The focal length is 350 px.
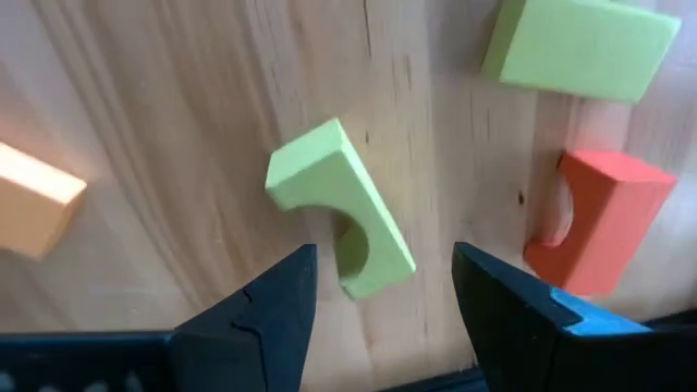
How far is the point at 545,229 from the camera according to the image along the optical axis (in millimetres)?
179

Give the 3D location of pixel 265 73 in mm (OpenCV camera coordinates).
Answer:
(-31, -43, 123)

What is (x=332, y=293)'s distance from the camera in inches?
6.99

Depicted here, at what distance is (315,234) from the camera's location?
159 mm

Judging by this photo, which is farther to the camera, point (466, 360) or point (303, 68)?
point (466, 360)

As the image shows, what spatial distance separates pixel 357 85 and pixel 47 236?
0.401 ft

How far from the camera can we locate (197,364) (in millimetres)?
41

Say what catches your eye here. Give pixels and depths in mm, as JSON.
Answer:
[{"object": "green arch block", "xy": [340, 207], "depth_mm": 119}]

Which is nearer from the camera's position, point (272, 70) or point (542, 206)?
point (272, 70)

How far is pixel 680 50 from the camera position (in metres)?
0.143

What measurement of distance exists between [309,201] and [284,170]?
1.3cm

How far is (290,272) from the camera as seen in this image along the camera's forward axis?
0.083 meters

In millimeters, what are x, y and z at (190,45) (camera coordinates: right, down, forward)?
(-54, -50, 115)

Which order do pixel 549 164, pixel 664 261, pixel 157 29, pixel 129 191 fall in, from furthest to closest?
pixel 664 261 → pixel 549 164 → pixel 129 191 → pixel 157 29

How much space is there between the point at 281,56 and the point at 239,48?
0.046ft

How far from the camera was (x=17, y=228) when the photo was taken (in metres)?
0.119

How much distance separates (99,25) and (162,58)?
1.9 cm

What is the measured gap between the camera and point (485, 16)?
0.410 ft
